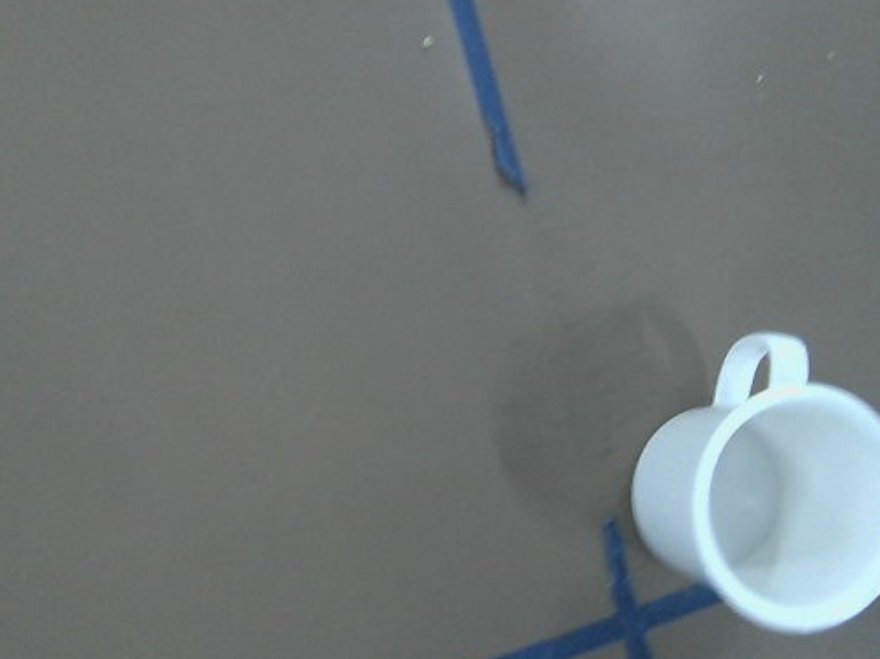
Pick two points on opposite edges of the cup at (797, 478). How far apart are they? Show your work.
Real size ~ 8.3 cm
Opposite edges: (707, 582), (864, 403)
Apparent size = sqrt((864 - 707)**2 + (582 - 403)**2) = 238 px
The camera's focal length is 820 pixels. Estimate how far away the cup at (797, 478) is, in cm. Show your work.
Distance from the camera = focal length * real size / apparent size = 820 * 8.3 / 238 = 28.6 cm
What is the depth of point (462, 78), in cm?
33.1
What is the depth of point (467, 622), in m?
0.313
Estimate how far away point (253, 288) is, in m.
0.312
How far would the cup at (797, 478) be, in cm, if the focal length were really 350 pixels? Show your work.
Distance from the camera = focal length * real size / apparent size = 350 * 8.3 / 238 = 12.2 cm
